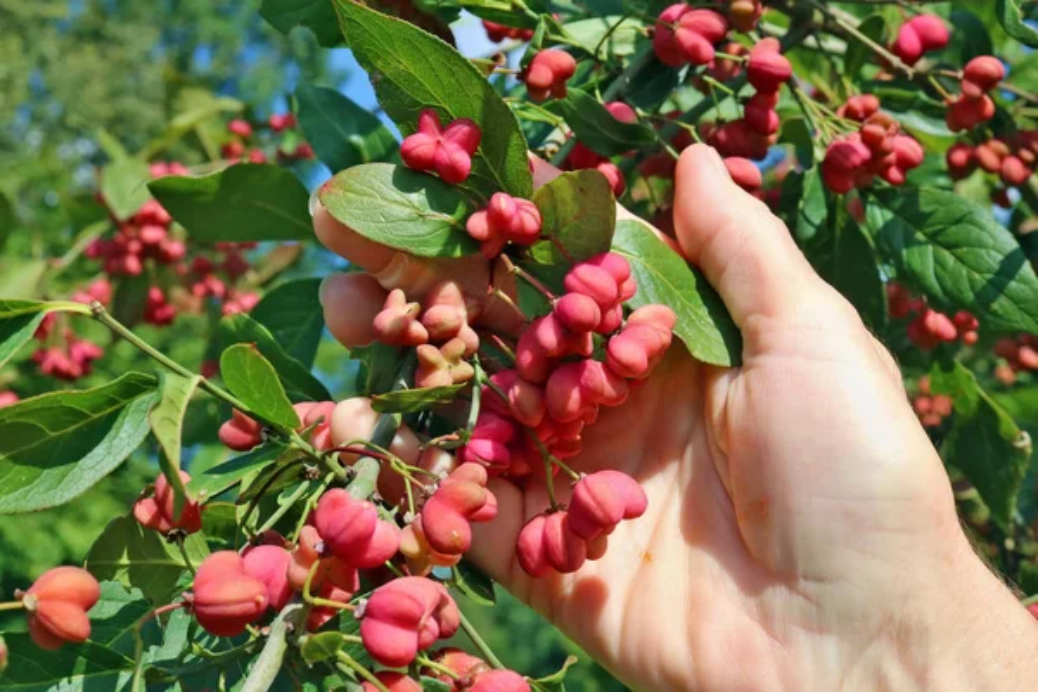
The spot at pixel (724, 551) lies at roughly 32.8 cm from the camera.
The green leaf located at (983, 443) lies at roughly 41.2 cm from the camera.
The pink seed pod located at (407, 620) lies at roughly 25.2 cm from the camera.
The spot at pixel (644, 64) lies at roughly 35.2 cm from the camera.
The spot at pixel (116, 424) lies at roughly 26.7 cm from the camera.
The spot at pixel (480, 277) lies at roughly 30.6 cm from the camera.
